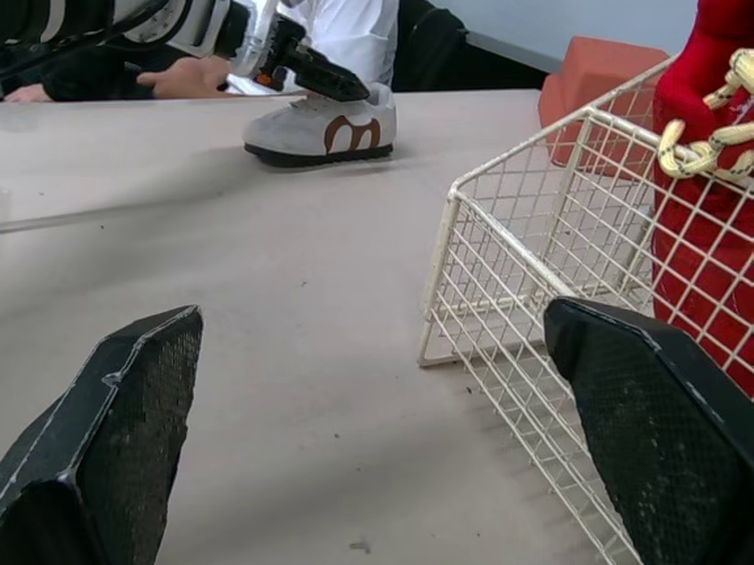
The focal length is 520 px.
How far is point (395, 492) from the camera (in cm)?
21.9
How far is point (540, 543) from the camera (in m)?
0.206
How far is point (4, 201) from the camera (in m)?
0.389
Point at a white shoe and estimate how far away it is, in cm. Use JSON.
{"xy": [317, 131], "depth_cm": 46.3}
